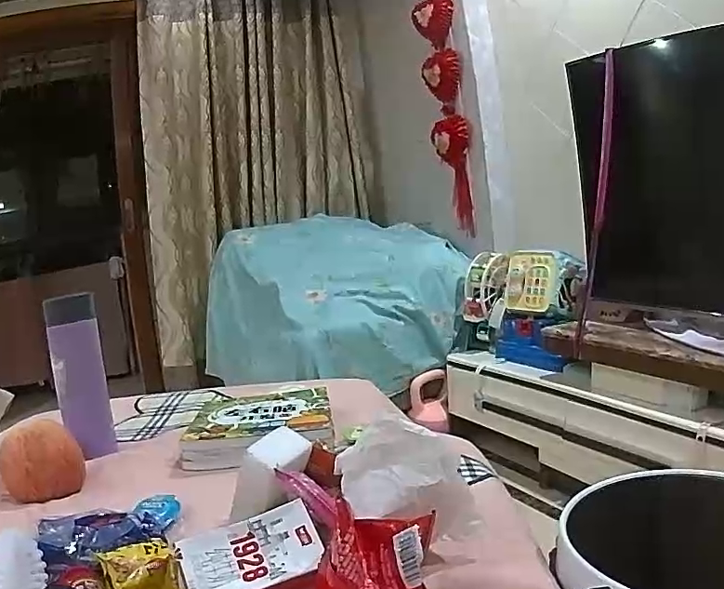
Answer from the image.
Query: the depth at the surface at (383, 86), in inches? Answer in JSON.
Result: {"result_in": 110.2}
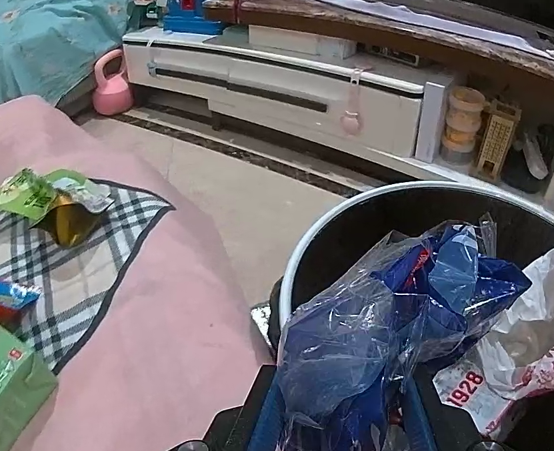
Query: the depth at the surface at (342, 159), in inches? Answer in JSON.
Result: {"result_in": 45.5}
